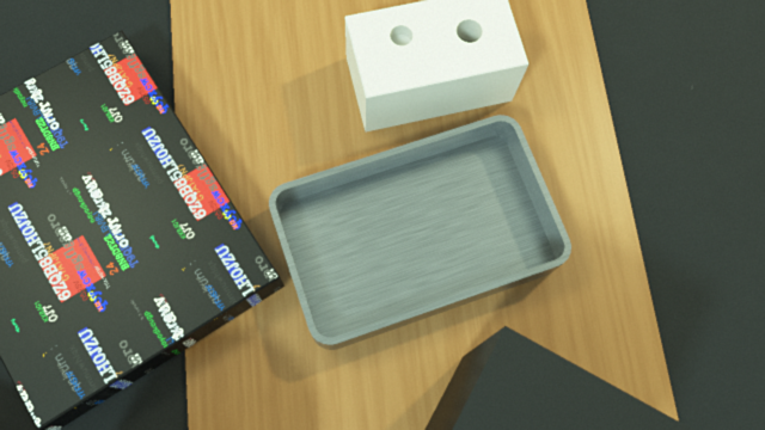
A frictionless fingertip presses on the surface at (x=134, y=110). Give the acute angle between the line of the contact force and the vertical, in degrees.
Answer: 0
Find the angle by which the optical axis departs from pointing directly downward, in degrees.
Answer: 16
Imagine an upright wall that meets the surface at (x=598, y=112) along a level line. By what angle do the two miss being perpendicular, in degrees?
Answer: 0
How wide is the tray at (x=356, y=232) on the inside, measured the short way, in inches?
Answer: 3
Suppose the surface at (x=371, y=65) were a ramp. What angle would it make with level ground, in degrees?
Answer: 0
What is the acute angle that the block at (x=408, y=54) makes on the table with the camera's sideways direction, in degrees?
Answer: 14
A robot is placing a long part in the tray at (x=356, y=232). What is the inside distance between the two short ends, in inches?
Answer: 4
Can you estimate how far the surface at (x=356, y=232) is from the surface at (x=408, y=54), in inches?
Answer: 3
